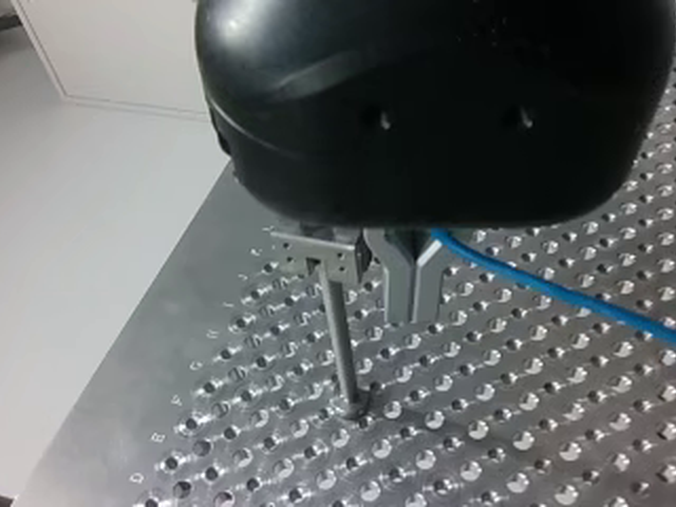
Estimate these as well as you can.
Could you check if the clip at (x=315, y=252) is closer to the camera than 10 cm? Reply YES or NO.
NO
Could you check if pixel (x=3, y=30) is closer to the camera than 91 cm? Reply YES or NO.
NO
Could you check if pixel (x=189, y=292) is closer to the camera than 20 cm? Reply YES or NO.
NO
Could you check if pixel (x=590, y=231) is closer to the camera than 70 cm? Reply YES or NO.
YES
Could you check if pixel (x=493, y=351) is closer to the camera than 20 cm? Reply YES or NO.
NO
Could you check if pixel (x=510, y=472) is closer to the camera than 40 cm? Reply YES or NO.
YES
